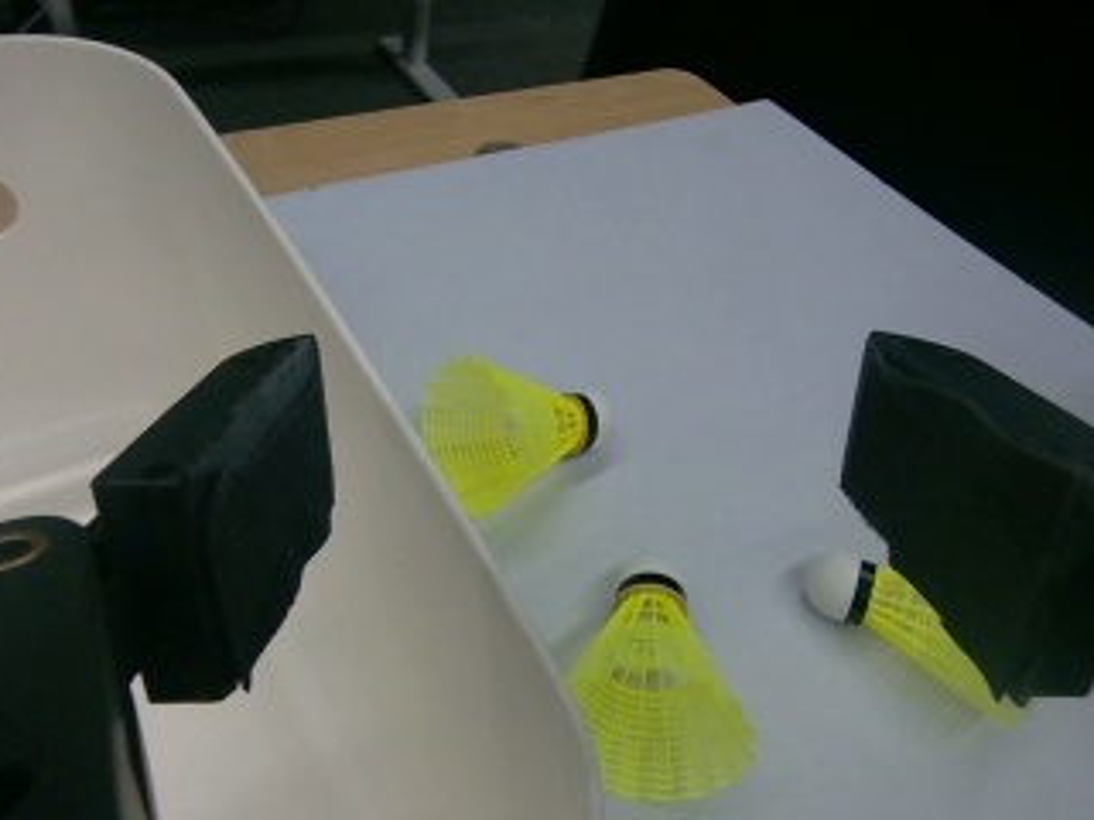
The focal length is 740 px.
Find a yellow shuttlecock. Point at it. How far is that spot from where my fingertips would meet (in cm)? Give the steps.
Where the fingertips would meet: at (603, 423), depth ≈ 11.2 cm
Yellow shuttlecock: at (504, 425), depth ≈ 28.6 cm
Ahead = object depth - fingertip depth = 28.6 - 11.2 = 17.4 cm
Right of the fingertips ≈ -2.3 cm
Down from the fingertips ≈ 0.4 cm
Total distance = √(ahead² + right² + down²) = √(17.4² + (-2.3)² + 0.4²) = 17.6 cm
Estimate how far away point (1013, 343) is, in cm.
46.6
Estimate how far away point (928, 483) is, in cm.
8.7
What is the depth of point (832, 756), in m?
0.267
